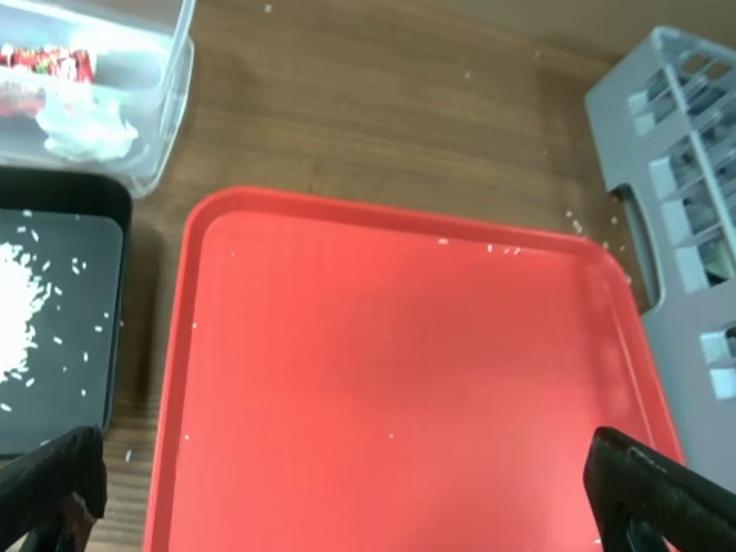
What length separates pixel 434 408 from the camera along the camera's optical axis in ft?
1.238

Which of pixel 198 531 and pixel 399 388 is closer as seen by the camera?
pixel 198 531

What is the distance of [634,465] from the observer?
82mm

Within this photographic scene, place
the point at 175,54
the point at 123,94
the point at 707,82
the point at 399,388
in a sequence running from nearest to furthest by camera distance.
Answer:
the point at 123,94 < the point at 175,54 < the point at 399,388 < the point at 707,82

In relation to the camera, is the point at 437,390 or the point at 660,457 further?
the point at 437,390

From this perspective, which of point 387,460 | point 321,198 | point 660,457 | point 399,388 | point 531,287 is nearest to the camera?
point 660,457

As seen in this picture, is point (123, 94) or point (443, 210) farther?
point (443, 210)

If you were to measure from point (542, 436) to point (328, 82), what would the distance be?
38.4 centimetres

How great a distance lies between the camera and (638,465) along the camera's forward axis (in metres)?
0.080

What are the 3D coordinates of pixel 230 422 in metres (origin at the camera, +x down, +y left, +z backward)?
(0.097, 0.091, -0.327)

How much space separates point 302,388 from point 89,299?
6.25 inches

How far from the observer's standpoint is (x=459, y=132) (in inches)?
20.87

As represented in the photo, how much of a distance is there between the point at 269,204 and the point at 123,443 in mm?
204

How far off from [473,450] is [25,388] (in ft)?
1.002

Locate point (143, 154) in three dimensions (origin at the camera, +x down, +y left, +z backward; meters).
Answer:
(-0.094, 0.172, -0.374)

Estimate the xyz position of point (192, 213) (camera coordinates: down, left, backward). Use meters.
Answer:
(-0.047, 0.132, -0.368)

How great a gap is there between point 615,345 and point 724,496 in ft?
1.421

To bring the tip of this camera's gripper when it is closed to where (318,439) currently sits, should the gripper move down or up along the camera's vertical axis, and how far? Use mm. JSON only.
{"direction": "down", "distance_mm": 78}

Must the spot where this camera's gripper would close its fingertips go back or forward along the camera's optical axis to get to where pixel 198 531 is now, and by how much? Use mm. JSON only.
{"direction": "forward", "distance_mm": 199}

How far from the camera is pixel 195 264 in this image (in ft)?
1.193

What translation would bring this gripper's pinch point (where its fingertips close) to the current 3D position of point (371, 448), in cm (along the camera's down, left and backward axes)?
(8.7, -0.7, -25.4)

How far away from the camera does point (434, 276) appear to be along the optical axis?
432mm

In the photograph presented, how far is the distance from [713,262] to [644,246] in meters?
0.075

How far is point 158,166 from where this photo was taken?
1.276 feet

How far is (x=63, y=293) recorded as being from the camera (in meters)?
0.327

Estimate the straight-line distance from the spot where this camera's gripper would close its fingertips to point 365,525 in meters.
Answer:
0.265

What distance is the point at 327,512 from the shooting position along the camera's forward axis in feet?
1.054
